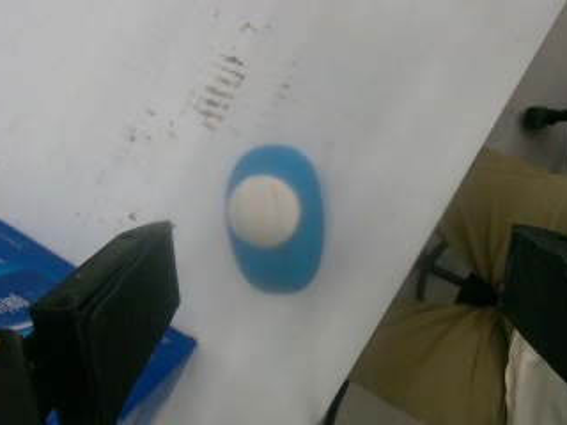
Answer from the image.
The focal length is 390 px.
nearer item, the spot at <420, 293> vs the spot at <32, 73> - The spot at <32, 73>
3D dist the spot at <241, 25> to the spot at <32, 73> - 21.7 centimetres
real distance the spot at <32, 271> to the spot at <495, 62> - 45.3 centimetres
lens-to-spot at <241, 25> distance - 36.4 centimetres
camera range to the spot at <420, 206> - 35.0 centimetres
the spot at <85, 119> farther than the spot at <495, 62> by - 5.1 centimetres
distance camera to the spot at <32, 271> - 34.7 centimetres
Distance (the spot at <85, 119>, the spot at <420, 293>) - 74.2 centimetres
